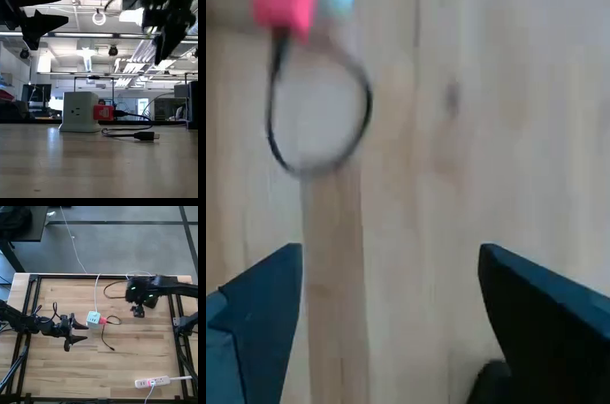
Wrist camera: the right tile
Input: Aligning with the USB at (283, 7). Lateral correction? Vertical correction?
A: 0.057 m left, then 0.083 m up
B: 0.057 m left, then 0.083 m down
C: 0.057 m right, then 0.083 m down
D: 0.057 m right, then 0.083 m up
Output: A
Input: How far in the gripper's pointing direction does the USB at (283, 7) lie beyond the fingertips?
A: 0.032 m
B: 0.087 m
C: 0.144 m
D: 0.053 m
Output: C
